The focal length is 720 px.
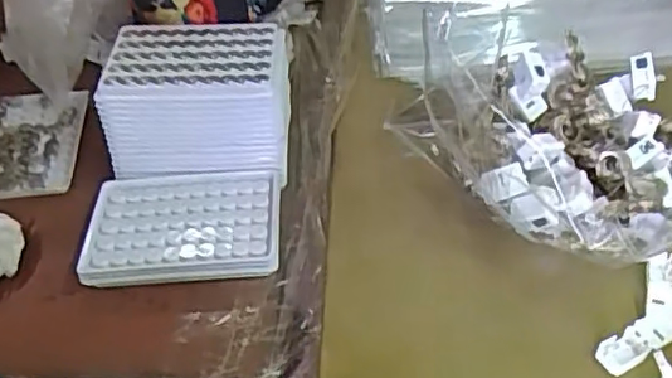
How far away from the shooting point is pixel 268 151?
1.772 feet

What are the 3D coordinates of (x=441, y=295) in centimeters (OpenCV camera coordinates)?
(6.3, 6.4, 42.9)

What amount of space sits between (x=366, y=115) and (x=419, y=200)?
104 millimetres

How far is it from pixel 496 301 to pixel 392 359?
7.3cm

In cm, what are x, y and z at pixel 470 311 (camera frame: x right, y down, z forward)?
(7.9, 7.2, 41.8)

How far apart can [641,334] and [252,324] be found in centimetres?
23.7

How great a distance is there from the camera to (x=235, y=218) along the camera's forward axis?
512 mm

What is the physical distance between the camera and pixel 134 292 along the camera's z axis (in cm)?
49.5

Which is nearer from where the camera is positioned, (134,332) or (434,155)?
(134,332)

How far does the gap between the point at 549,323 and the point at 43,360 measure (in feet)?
1.005

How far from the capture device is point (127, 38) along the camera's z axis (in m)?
0.569

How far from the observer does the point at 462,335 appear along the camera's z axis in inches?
15.94

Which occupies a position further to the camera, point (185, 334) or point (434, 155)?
point (434, 155)

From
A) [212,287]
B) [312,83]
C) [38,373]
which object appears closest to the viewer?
[38,373]

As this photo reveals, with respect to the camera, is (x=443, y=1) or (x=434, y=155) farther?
(x=443, y=1)

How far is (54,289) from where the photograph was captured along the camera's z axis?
49.5cm

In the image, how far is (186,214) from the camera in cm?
52.3

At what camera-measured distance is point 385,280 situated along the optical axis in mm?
448

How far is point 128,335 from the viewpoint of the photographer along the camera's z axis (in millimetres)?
465

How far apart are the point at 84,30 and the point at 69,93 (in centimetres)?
6.9

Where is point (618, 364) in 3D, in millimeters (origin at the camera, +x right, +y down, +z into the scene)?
(154, 96, 381)

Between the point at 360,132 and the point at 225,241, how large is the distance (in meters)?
0.129

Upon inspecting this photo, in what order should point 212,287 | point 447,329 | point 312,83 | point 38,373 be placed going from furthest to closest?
point 312,83 > point 212,287 > point 38,373 > point 447,329
